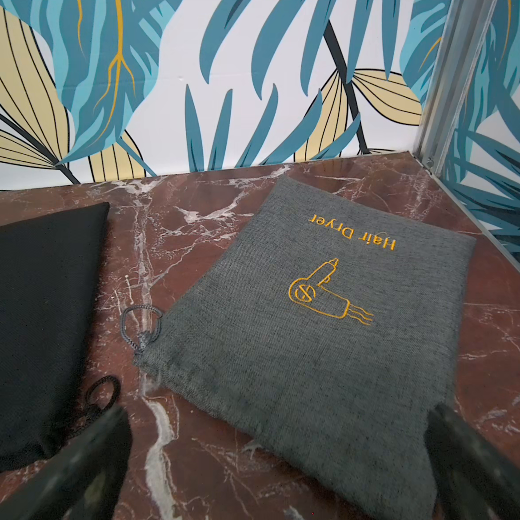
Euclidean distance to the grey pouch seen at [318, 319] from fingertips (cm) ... 14.7
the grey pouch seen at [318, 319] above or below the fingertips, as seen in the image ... above
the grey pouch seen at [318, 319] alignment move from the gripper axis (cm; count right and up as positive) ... 3.2, -6.5
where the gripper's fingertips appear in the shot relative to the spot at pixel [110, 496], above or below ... above
